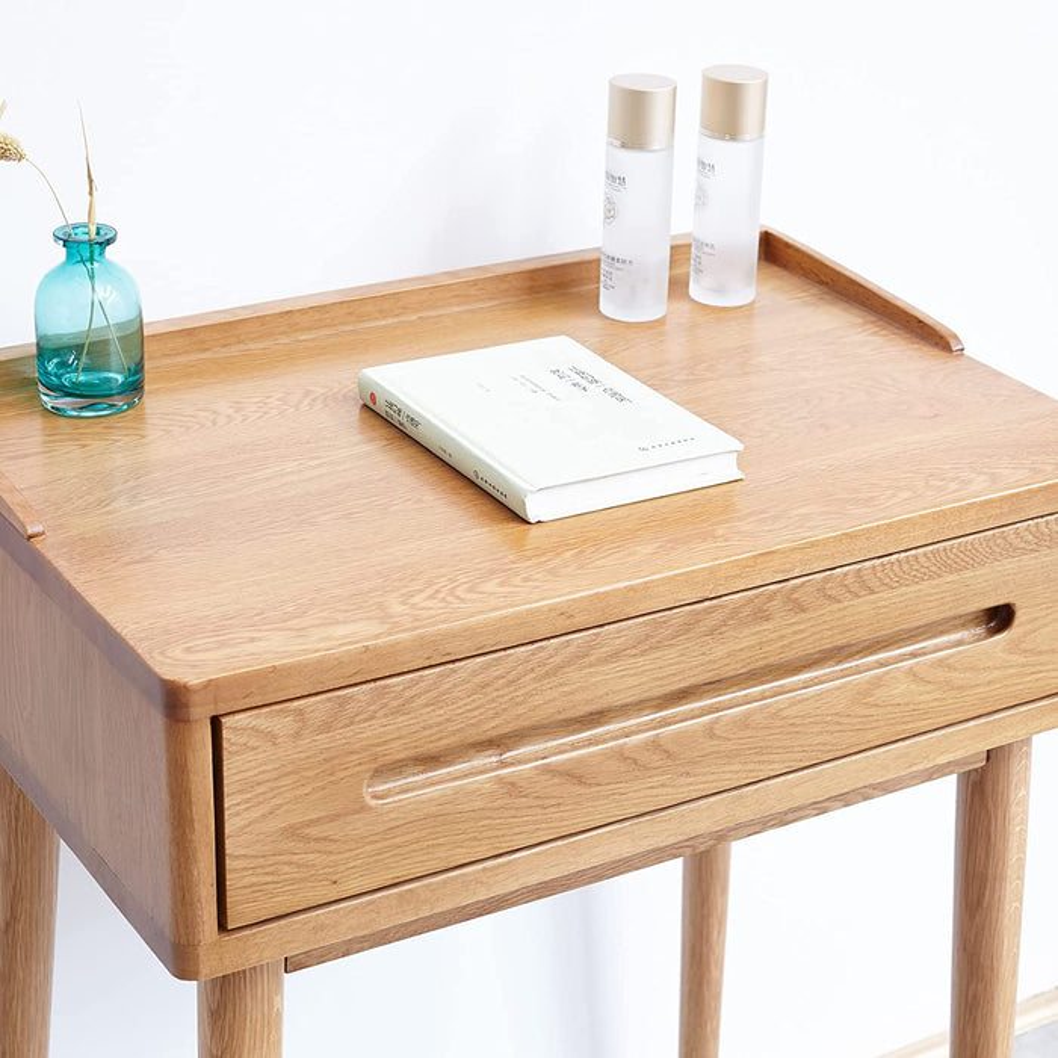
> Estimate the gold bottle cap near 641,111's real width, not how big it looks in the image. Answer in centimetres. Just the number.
3.8
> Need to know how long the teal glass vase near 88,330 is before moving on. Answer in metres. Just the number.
0.106
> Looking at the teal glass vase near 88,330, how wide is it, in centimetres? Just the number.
5.8
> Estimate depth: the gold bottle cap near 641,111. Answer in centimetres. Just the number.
160.2
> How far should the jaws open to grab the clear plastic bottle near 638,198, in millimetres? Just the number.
40
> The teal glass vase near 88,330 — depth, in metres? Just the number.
1.494
